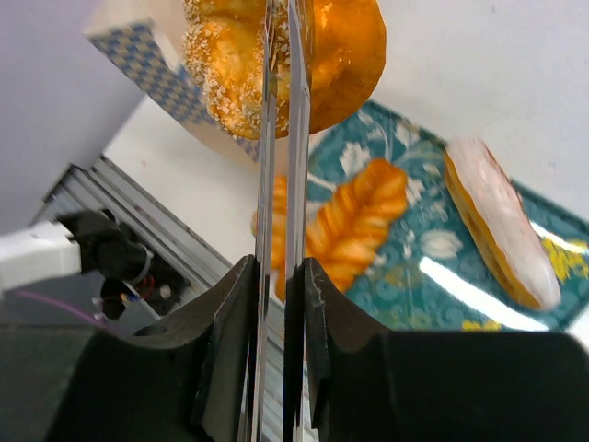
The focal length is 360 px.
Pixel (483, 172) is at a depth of 15.1 inches.
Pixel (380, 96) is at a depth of 21.4 inches.
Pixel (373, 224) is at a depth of 17.5 inches.
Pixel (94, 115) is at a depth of 28.3 inches.
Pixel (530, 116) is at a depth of 18.0 inches.
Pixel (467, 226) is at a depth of 16.4 inches.
